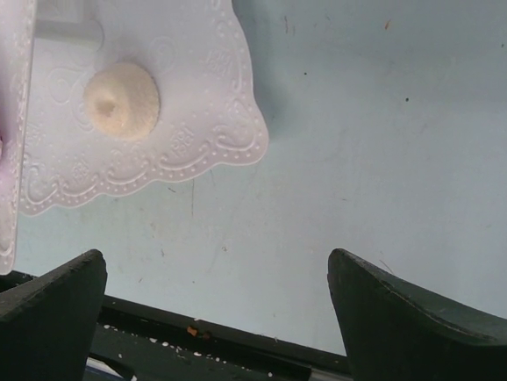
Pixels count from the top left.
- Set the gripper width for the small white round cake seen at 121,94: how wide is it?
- 5.4 centimeters.
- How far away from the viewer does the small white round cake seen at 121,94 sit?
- 26.4 centimeters.
